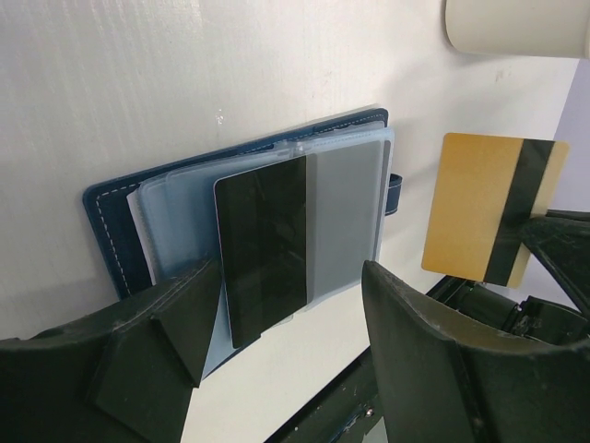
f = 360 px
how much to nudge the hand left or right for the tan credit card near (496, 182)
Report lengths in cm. right 10.2
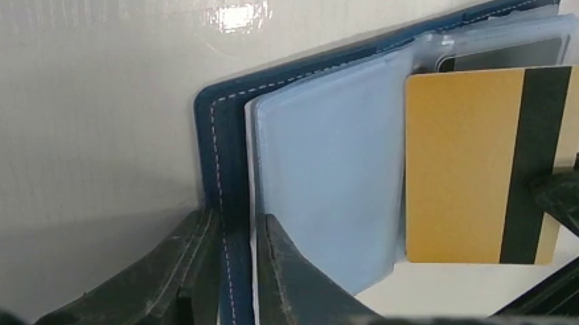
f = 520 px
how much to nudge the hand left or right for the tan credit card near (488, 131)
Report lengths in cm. right 8.5
